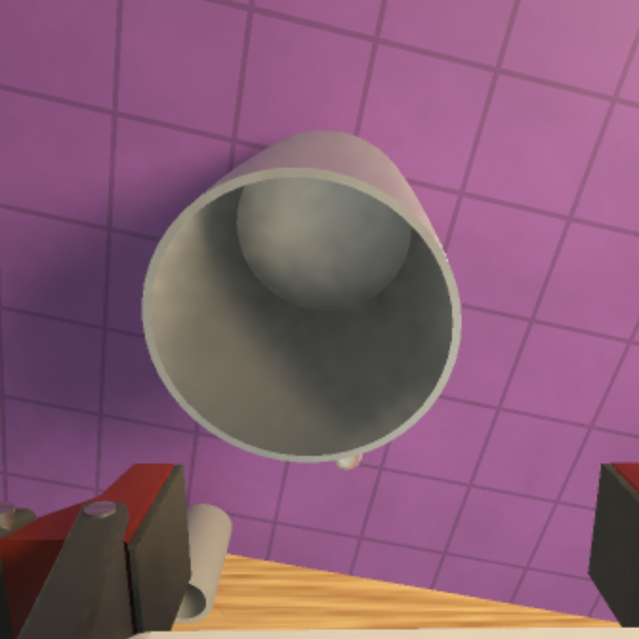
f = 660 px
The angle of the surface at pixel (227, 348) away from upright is 2 deg.
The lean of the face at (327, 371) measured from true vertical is 3 deg.
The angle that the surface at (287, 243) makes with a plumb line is 90 deg.
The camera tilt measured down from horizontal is 67 deg.
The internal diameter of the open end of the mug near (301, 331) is 9 cm.
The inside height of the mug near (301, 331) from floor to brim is 11 cm.
